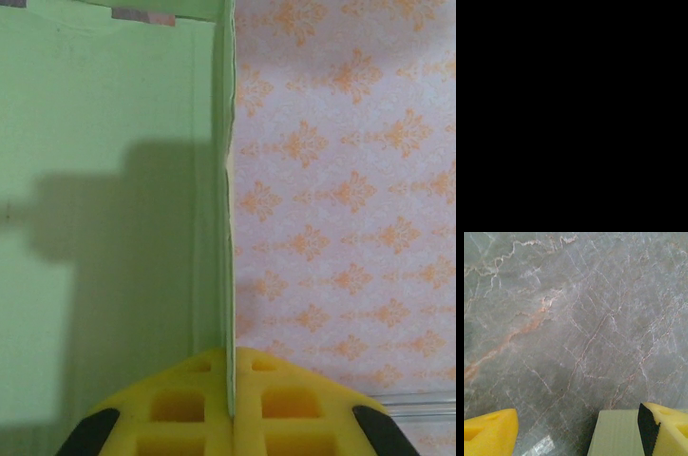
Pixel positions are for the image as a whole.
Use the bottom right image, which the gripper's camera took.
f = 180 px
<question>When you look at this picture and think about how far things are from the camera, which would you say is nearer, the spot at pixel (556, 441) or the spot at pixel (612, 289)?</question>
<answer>Between the spot at pixel (556, 441) and the spot at pixel (612, 289), the one more in the foreground is the spot at pixel (556, 441).</answer>
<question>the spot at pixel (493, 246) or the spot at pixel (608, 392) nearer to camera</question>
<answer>Comparing the spot at pixel (493, 246) and the spot at pixel (608, 392), the smaller distance from the camera belongs to the spot at pixel (493, 246).</answer>
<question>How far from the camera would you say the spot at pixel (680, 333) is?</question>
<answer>From where the picture was taken, the spot at pixel (680, 333) is about 9.0 inches away.</answer>
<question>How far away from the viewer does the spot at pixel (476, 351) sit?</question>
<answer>Judging by eye, the spot at pixel (476, 351) is 3.8 inches from the camera.</answer>
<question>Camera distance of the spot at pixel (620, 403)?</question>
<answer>The depth of the spot at pixel (620, 403) is 6.5 inches.</answer>
